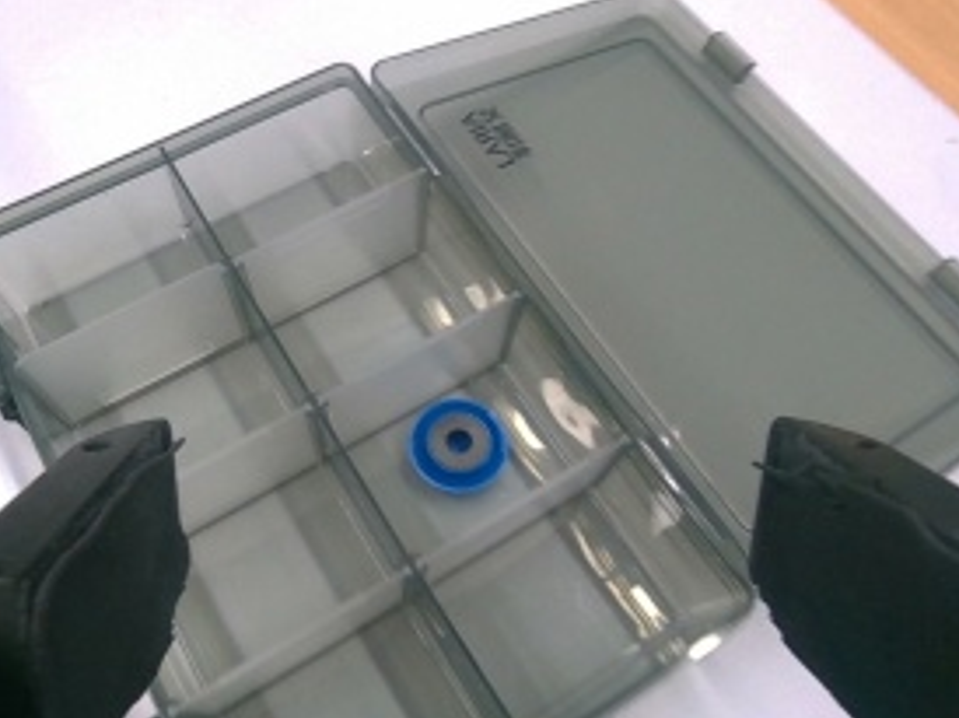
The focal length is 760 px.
To grasp the blue disc, the gripper must open about 28 millimetres.
The image puts the blue disc at a depth of 225 millimetres.
The blue disc at x=456, y=439 and the lid at x=736, y=278 sit about 114 millimetres from each other.
